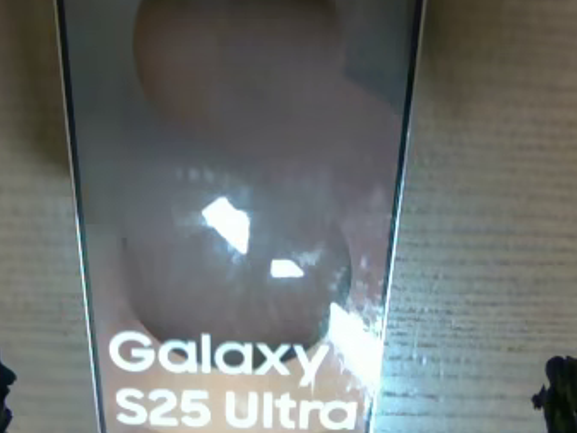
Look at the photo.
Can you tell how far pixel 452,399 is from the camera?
0.171 m
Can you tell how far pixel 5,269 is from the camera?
0.145 m
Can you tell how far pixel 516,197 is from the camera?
0.145 m
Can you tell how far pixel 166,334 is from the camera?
0.144 m
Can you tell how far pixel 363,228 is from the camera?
0.134 m
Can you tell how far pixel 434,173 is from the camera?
0.141 m
